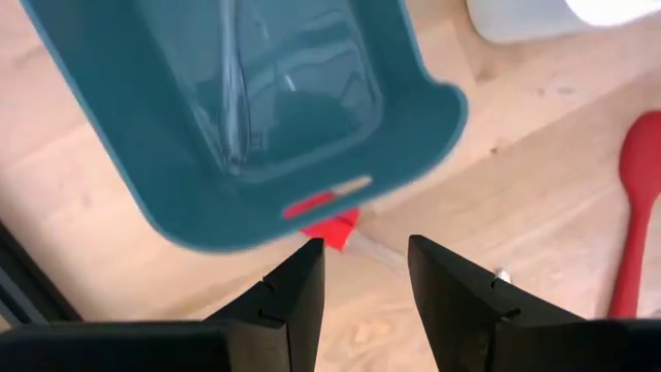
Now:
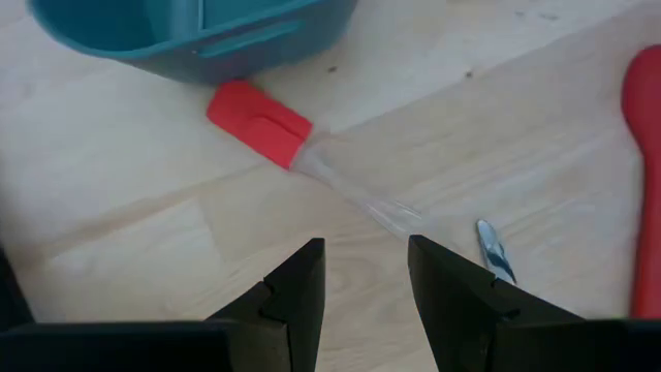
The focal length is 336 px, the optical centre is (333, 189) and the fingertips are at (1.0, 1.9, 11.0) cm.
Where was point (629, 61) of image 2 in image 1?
[630, 126]
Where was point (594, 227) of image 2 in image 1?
[586, 264]
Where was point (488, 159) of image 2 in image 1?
[506, 221]
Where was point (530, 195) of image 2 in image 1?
[538, 246]
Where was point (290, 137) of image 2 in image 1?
[343, 225]
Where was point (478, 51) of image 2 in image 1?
[502, 128]
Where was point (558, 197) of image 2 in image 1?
[559, 245]
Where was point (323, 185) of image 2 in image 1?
[370, 259]
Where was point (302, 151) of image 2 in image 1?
[351, 234]
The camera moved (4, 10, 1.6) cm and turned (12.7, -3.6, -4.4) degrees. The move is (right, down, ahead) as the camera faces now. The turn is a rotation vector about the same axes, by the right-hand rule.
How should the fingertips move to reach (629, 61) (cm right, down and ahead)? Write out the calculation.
Same point in image 1: (630, 126)
Lens distortion: small
With the camera's turn undone = (630, 126) rotated by (-12.7, 3.6, 4.4) degrees = (668, 225)
Shift in y = 225 - 61 = 164 px
Pixels from centre = 225 - 189 = 36 px
Depth = (focal length · move down - pixels from centre · move ahead) / shift = (336 · 10 - 36 · 1.6) / 164 = (3360 - 57.6) / 164 = 3302.4 / 164 = 20.1 cm
Right of the camera ≈ 18.0 cm
Down from the camera ≈ -7.8 cm
Offset = (right, down, depth) - fingertips = (18.0, -7.8, 20.1) - (1.0, 1.9, 11.0) = (17.0, -9.7, 9.1) cm
Is that point where the fingertips would close? no
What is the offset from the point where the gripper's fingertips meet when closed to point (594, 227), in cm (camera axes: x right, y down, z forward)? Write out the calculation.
Same point in image 1: (586, 264)
Lens distortion: small
With the camera's turn undone = (586, 264) rotated by (-12.7, 3.6, 4.4) degrees = (635, 378)
Shift in y = 378 - 227 = 151 px
Pixels from centre = 378 - 189 = 189 px
Depth = (focal length · move down - pixels from centre · move ahead) / shift = (336 · 10 - 189 · 1.6) / 151 = (3360 - 302.4) / 151 = 3057.6 / 151 = 20.2 cm
Right of the camera ≈ 15.9 cm
Down from the camera ≈ 2.4 cm
Offset = (right, down, depth) - fingertips = (15.9, 2.4, 20.2) - (1.0, 1.9, 11.0) = (14.9, 0.5, 9.2) cm
Is that point where the fingertips would close? no
